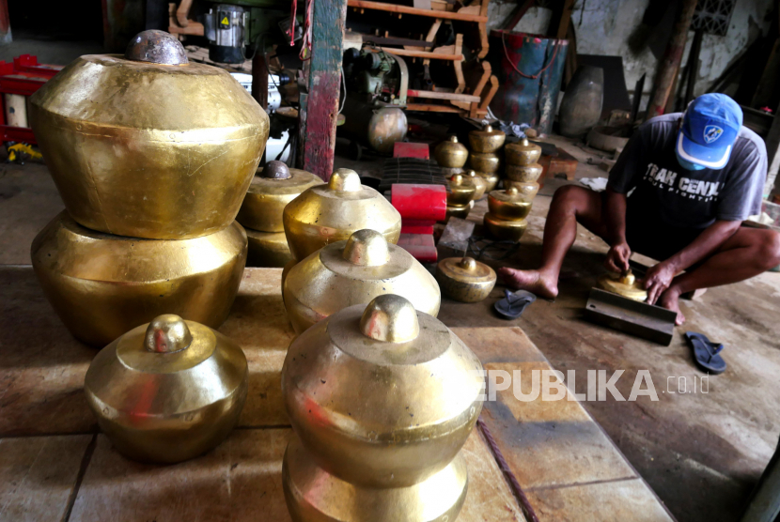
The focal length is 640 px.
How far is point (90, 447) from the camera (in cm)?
102.2
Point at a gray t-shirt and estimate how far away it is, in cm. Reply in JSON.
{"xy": [686, 184], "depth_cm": 205.9}
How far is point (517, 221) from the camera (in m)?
2.497
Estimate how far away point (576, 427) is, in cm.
117.6
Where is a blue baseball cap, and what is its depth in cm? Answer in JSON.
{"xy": [709, 130], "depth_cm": 194.4}
